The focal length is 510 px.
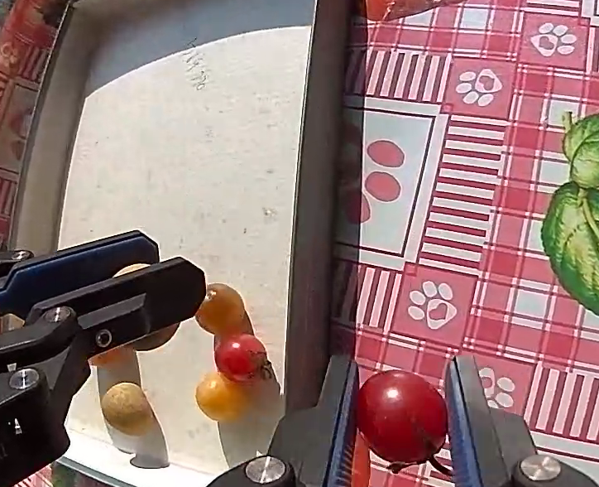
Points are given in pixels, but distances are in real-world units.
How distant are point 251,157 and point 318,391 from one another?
114 mm

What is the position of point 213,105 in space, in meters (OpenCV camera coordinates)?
(-0.048, -0.073, 0.264)

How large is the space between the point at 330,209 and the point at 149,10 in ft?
0.684

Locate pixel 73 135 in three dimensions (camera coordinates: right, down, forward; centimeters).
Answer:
(-16.1, -7.3, 32.7)

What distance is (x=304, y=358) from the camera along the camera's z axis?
0.193m

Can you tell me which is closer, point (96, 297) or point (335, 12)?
point (96, 297)

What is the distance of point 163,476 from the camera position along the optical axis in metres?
0.227

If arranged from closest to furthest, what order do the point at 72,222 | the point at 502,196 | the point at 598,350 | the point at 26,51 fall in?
the point at 598,350
the point at 502,196
the point at 72,222
the point at 26,51

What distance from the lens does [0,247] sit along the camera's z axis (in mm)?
334

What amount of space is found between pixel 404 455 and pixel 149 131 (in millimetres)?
237

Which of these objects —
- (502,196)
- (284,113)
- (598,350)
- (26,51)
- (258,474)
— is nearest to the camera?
(258,474)

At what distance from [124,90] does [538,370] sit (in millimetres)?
283

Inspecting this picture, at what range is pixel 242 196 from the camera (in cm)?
24.3

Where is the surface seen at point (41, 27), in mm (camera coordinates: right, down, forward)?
(-208, -162, 335)

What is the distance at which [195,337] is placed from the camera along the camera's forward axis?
24.2 cm

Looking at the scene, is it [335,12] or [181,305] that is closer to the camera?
[181,305]

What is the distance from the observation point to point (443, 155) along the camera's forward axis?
0.204m

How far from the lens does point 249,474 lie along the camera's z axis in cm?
7.8

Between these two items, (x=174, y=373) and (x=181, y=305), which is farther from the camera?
(x=174, y=373)

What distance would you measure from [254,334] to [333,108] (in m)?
0.105

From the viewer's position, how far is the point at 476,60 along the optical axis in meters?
0.204

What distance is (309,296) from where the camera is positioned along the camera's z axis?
0.196 m

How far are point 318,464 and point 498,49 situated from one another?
0.191 meters
